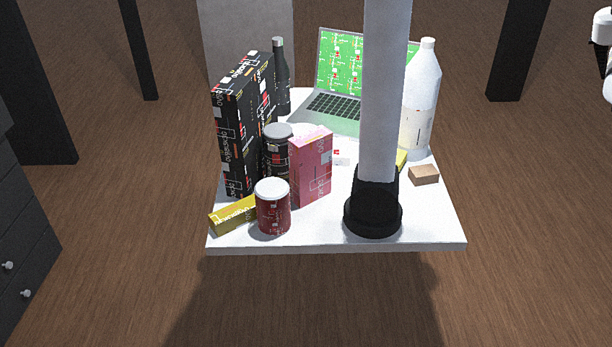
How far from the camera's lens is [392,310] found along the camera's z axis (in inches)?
65.12

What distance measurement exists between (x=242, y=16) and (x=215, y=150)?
85.3 centimetres

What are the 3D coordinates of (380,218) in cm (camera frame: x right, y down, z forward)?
(15.5, 9.3, 93.7)

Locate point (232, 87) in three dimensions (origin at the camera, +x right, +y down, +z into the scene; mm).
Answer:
(-149, -174, 920)

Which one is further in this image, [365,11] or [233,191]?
[233,191]

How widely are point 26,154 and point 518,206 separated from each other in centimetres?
243.3

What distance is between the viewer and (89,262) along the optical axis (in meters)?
1.85

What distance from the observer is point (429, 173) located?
1.09 m

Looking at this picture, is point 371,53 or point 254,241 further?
point 254,241

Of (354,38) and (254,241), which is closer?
(254,241)

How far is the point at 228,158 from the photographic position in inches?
39.60

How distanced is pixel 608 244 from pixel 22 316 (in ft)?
7.59

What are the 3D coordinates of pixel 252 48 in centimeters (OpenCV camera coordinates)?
(-33.0, -77.9, 281.9)

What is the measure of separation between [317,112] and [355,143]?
0.18 metres

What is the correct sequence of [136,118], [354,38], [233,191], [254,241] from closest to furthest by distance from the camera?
1. [254,241]
2. [233,191]
3. [354,38]
4. [136,118]

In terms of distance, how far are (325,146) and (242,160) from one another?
183 millimetres

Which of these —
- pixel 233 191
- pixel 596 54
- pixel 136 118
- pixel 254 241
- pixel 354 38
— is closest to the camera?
pixel 596 54

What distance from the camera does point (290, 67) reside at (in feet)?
9.53

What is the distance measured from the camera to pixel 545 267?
1802 millimetres

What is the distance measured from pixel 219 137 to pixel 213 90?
110 millimetres

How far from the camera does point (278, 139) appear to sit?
3.314 ft

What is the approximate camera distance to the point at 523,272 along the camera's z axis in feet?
5.84

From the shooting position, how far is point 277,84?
129.7 centimetres
